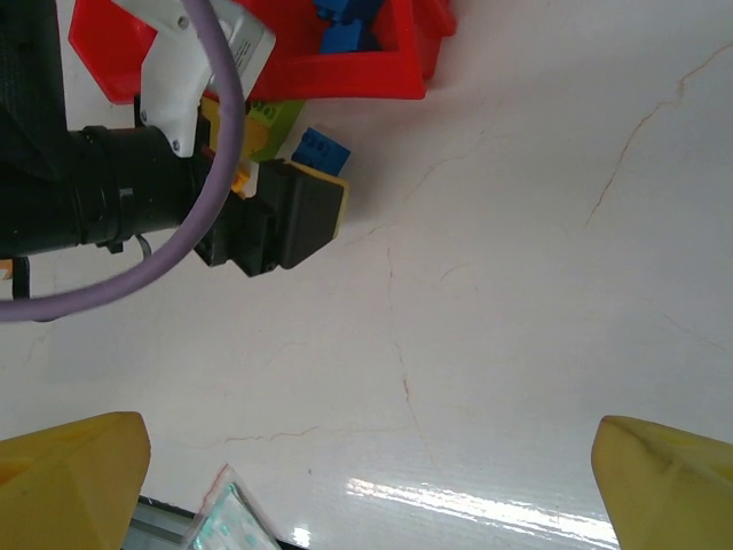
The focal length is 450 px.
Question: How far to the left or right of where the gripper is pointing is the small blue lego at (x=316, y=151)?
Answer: It's 3.8 cm to the left.

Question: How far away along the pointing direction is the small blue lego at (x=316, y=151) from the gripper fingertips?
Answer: Close to 25.8 cm.

